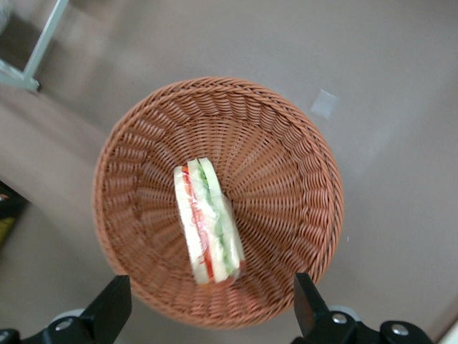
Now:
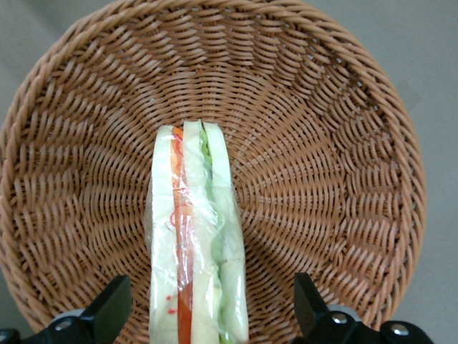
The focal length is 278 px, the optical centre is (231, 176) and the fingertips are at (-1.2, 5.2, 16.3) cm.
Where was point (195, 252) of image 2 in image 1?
[207, 233]
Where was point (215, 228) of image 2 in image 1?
[215, 219]
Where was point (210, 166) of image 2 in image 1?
[207, 186]
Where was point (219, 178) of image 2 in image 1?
[213, 191]
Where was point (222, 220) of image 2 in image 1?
[218, 214]
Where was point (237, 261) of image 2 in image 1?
[229, 232]
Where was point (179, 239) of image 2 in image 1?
[198, 229]
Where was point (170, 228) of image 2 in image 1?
[193, 224]
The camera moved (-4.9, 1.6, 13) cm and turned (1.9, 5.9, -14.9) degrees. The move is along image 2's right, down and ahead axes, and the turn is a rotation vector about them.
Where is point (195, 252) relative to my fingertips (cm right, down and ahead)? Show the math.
Same point in image 1: (207, 233)
Lens distortion: small
Corrected for the turn = (207, 233) rotated by (-1.9, -5.9, 14.9) degrees = (162, 232)
Parallax in x = 162 - 195 = -33 px
Pixels from centre = 162 - 231 = -69 px
Depth = (focal length * move right - pixels from centre * move ahead) / parallax = (278 * (-4.9) - (-69) * 13) / (-33) = (-1362.2 - (-897)) / (-33) = -465.2 / (-33) = 14.1 cm
Right of the camera = (x - centre x) * depth / focal length = (195 - 231) * 14.1 / 278 = -1.8 cm
Down from the camera = (y - centre y) * depth / focal length = (252 - 176) * 14.1 / 278 = 3.9 cm
From the fingertips = (right, down, depth) - fingertips = (-1.8, 3.9, 14.1) - (-1.2, 5.2, 16.3) = (-0.6, -1.3, -2.2) cm
Would the fingertips close on that exact spot? maybe
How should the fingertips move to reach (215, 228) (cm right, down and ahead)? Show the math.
Same point in image 1: (215, 219)
Lens distortion: small
Corrected for the turn = (215, 219) rotated by (-1.9, -5.9, 14.9) degrees = (174, 220)
Parallax in x = 174 - 215 = -41 px
Pixels from centre = 174 - 231 = -57 px
Depth = (focal length * move right - pixels from centre * move ahead) / parallax = (278 * (-4.9) - (-57) * 13) / (-41) = (-1362.2 - (-741)) / (-41) = -621.2 / (-41) = 15.2 cm
Right of the camera = (x - centre x) * depth / focal length = (215 - 231) * 15.2 / 278 = -0.9 cm
Down from the camera = (y - centre y) * depth / focal length = (228 - 176) * 15.2 / 278 = 2.8 cm
From the fingertips = (right, down, depth) - fingertips = (-0.9, 2.8, 15.2) - (-1.2, 5.2, 16.3) = (0.3, -2.4, -1.1) cm
Would the fingertips close on that exact spot? no
